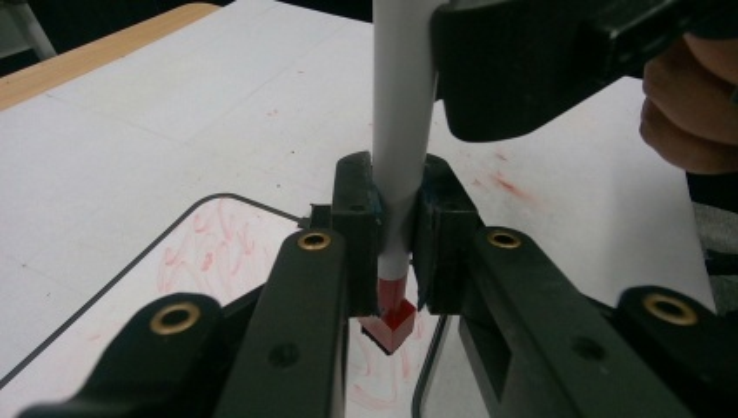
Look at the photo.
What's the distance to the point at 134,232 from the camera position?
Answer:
8.6in
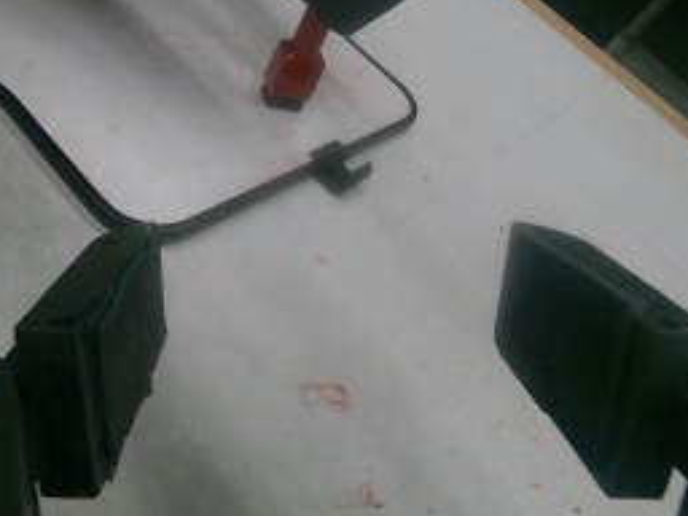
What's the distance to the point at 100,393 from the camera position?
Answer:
2.7in
